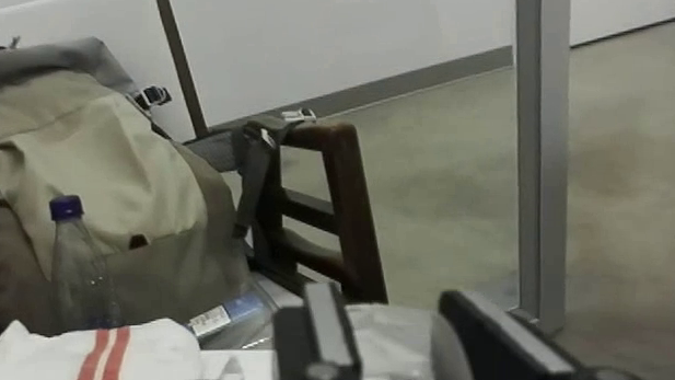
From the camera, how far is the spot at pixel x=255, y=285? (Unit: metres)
0.99
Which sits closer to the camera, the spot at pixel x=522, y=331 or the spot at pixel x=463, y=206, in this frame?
spot at pixel x=522, y=331
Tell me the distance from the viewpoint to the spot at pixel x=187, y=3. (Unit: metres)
2.17
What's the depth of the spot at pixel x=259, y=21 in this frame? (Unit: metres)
2.33
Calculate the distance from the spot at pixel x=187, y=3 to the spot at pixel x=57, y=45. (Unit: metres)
1.20
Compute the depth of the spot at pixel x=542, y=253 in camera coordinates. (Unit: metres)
1.76
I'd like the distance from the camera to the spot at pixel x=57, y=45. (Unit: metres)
1.01
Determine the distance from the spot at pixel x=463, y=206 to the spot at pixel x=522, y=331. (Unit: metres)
2.35
